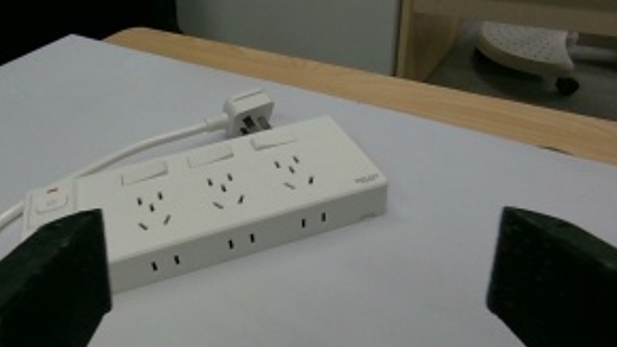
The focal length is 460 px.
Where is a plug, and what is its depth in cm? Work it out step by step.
Position in the image: (247, 107)
Edges: (229, 117), (273, 106)
Size in the image = sqrt((273 - 229)^2 + (117 - 106)^2) = 45 px
True size ≈ 3.5 cm
Distance from the camera = focal length * true size / size in the image = 460 * 3.5 / 45 = 35.8 cm
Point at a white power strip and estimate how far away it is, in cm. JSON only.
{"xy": [207, 205], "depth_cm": 26.7}
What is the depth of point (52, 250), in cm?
7.5
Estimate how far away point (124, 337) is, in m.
0.232
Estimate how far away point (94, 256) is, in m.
0.088
